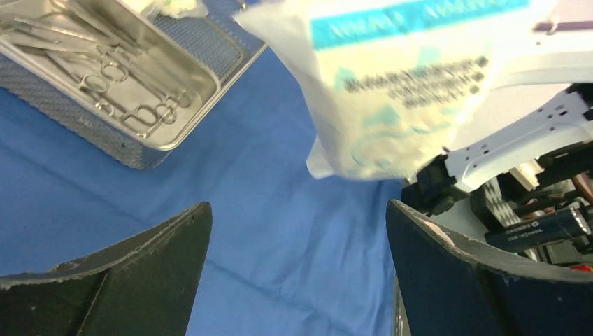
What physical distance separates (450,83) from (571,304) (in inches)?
2.99

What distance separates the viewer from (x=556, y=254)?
3194 mm

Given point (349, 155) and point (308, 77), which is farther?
point (349, 155)

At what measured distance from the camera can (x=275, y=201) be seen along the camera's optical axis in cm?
43.9

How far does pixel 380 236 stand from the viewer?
54.0cm

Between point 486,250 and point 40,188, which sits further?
point 40,188

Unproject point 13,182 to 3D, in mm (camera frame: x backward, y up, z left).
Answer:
(-268, -12, 258)

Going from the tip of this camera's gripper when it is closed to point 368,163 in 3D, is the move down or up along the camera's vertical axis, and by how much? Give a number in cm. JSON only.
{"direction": "up", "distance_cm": 2.1}

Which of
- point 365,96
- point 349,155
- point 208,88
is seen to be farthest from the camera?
point 208,88

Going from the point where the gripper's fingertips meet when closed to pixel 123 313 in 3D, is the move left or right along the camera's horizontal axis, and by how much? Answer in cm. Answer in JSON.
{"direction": "left", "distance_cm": 4.2}

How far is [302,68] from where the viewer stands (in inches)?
4.03

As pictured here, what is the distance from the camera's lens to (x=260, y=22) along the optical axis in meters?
0.093

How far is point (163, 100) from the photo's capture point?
395 millimetres

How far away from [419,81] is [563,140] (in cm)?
44.6

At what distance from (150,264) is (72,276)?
27 mm

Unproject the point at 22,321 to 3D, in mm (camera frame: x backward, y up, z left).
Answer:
(-51, -26, 48)

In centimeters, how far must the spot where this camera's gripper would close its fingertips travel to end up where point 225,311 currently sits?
23.8

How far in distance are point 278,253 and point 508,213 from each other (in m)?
0.806

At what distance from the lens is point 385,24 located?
0.091 m

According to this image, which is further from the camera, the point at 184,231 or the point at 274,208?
the point at 274,208

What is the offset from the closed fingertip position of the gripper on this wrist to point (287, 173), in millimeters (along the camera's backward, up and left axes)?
(-329, 11, 21)

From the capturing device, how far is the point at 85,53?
0.358 meters

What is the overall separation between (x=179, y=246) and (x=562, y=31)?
399 millimetres

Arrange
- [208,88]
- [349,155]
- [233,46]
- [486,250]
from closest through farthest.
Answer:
[486,250]
[349,155]
[208,88]
[233,46]

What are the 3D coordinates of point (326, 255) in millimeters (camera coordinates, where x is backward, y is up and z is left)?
(-451, -128, -38)

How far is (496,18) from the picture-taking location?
89mm

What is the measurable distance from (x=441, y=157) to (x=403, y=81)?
0.494 metres
